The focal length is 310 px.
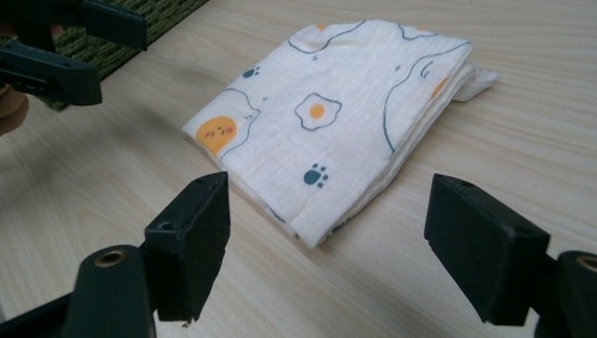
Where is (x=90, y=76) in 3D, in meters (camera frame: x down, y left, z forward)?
(-0.048, 0.108, 0.158)

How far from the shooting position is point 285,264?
166 mm

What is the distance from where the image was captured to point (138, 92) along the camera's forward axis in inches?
12.04

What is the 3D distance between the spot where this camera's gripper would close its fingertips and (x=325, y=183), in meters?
0.060

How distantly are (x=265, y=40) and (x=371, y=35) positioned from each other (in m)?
0.126

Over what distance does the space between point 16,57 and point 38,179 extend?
0.167m

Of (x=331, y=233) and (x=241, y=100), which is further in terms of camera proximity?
(x=241, y=100)

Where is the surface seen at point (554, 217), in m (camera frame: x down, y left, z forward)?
(0.023, -0.121, 0.143)

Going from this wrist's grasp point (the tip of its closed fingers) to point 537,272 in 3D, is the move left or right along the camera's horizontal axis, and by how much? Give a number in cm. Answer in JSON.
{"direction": "right", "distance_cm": 4.1}

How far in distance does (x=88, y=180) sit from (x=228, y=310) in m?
0.175

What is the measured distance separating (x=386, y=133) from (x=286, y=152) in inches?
2.40

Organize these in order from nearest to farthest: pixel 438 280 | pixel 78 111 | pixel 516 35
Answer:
pixel 438 280
pixel 516 35
pixel 78 111

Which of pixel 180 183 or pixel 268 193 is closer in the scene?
pixel 268 193

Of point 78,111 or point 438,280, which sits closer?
point 438,280

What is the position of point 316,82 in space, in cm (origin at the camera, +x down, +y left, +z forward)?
(-6.0, -1.3, 21.3)

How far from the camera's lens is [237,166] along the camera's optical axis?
19.1 centimetres

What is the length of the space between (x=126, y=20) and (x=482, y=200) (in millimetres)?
238

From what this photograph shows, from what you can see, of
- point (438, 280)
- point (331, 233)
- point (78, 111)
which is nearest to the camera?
point (438, 280)

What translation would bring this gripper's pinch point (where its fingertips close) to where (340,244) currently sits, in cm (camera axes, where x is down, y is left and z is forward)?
(3.4, -1.4, 5.2)

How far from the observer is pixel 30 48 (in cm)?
15.3

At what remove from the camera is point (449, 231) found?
0.083 metres

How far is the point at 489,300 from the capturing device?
0.224 ft

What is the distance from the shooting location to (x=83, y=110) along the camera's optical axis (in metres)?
0.315

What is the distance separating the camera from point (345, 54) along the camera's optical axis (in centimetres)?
21.4

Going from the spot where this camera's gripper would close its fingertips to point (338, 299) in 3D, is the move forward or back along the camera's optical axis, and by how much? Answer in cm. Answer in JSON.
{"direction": "forward", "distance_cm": 3.7}

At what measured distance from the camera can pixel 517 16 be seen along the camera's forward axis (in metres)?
0.224

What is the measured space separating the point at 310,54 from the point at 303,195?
0.124 meters
